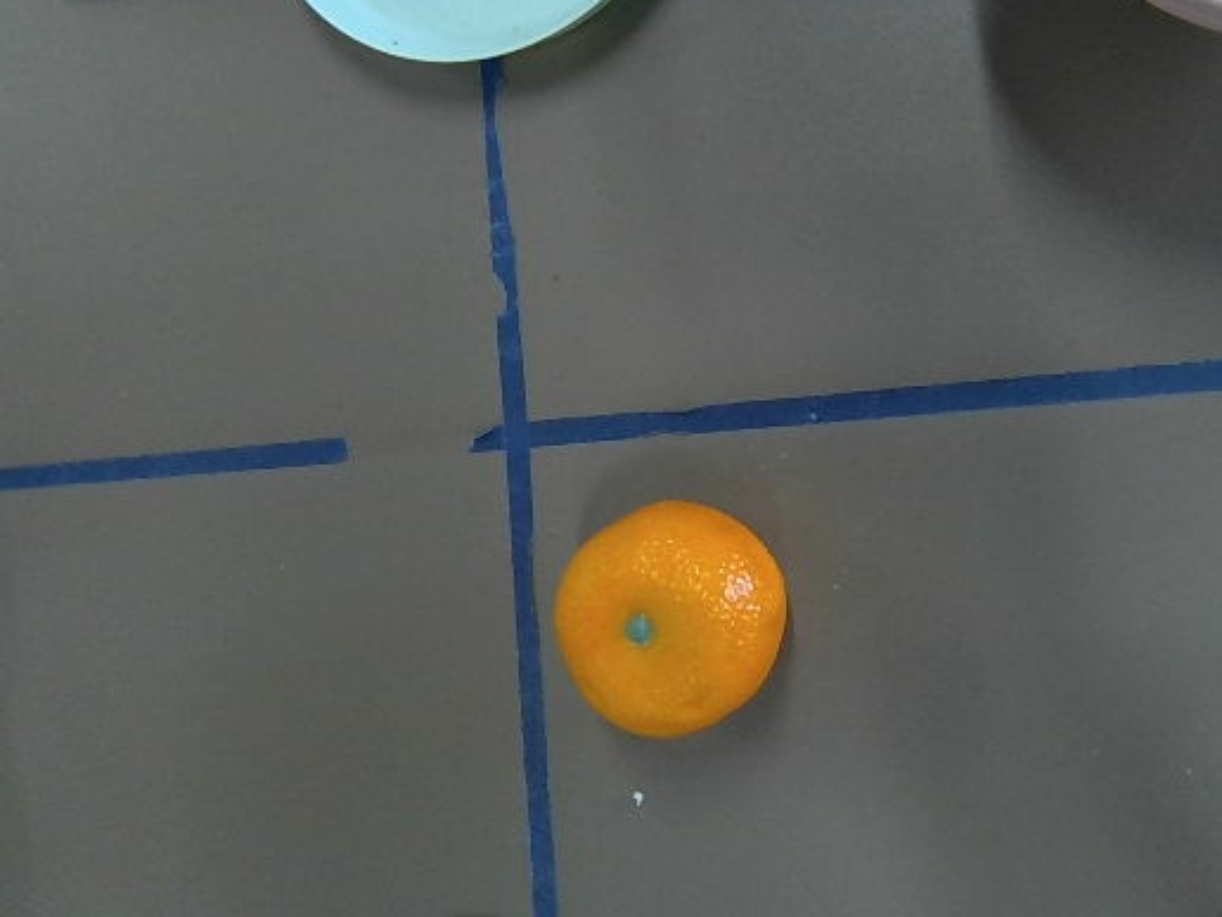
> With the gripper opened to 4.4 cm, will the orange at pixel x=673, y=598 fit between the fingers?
no
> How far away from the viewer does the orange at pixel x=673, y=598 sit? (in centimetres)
It's 33.9 cm away.
